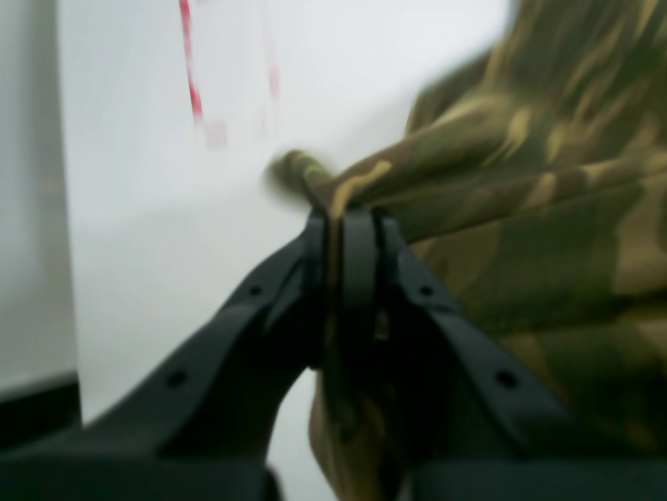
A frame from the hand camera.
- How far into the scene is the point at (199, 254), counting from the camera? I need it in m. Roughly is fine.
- About 0.32 m
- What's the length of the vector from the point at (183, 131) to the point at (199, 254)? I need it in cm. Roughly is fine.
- About 11 cm
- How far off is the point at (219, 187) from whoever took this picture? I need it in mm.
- About 321 mm
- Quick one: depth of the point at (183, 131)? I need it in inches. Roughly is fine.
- About 13 in
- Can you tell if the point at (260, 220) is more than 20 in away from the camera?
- No
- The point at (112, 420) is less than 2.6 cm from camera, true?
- No
